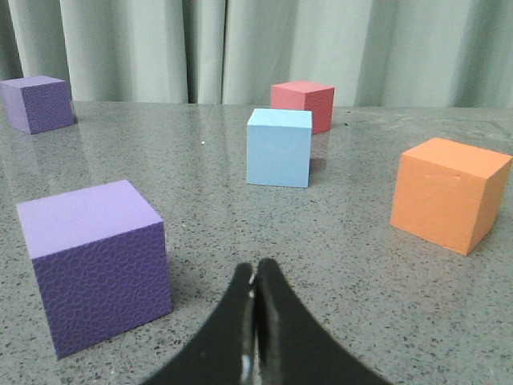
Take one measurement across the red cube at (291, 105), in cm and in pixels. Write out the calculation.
Real size ≈ 8.6 cm
Edge pixels: (270, 102), (332, 111)
Size in the image = √((332 − 270)² + (111 − 102)²) = 63 px
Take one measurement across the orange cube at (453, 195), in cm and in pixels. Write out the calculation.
Real size ≈ 7.9 cm
Edge pixels: (397, 179), (498, 208)
Size in the image = √((498 − 397)² + (208 − 179)²) = 105 px
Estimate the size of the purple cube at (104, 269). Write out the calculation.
Real size ≈ 8.3 cm
Edge pixels: (82, 189), (121, 332)
Size in the image = √((121 − 82)² + (332 − 189)²) = 148 px
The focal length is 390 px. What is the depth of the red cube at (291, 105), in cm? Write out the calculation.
Depth = focal length × real size ÷ size in the image = 390 × 8.6 ÷ 63 = 53.2 cm
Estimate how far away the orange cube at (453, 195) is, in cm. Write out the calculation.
Depth = focal length × real size ÷ size in the image = 390 × 7.9 ÷ 105 = 29.3 cm
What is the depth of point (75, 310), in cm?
19.2
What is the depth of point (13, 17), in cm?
63.6
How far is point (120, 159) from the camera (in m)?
0.440
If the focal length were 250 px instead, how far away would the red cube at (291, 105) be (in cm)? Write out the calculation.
Depth = focal length × real size ÷ size in the image = 250 × 8.6 ÷ 63 = 34.1 cm
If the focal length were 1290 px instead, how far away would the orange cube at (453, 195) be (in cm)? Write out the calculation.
Depth = focal length × real size ÷ size in the image = 1290 × 7.9 ÷ 105 = 97.1 cm
